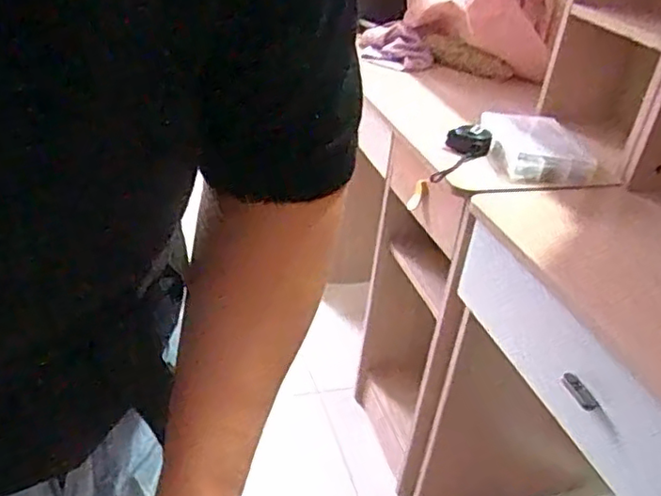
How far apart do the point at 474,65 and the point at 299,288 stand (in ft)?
4.195

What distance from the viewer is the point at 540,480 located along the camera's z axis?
1.575 m

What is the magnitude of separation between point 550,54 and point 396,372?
2.470ft

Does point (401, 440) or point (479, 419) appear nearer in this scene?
point (401, 440)

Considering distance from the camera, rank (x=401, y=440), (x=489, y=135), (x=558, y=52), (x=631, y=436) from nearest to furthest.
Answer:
(x=631, y=436), (x=489, y=135), (x=558, y=52), (x=401, y=440)

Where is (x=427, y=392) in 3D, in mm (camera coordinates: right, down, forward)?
(191, 284, 1209)

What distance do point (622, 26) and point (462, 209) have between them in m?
0.379

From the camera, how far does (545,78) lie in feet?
4.318

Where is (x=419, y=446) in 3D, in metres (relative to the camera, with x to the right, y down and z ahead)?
(0.181, 0.399, 1.225)

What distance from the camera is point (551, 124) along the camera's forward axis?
3.663ft

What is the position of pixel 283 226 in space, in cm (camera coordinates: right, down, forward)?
(-2.5, -1.0, 33.7)

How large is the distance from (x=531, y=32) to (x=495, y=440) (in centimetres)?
102.7

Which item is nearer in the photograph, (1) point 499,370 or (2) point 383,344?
(2) point 383,344

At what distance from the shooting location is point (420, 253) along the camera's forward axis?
120.3cm

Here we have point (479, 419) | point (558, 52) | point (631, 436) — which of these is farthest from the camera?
point (479, 419)

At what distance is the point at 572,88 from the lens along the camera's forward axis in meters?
1.267

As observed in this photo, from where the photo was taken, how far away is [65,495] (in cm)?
34.4

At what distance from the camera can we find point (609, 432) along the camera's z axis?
0.692 metres

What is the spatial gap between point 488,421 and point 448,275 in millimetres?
796

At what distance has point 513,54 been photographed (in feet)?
4.625

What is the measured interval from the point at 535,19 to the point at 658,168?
57.2cm

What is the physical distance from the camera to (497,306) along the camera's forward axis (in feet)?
2.911

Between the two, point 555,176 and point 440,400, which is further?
point 440,400
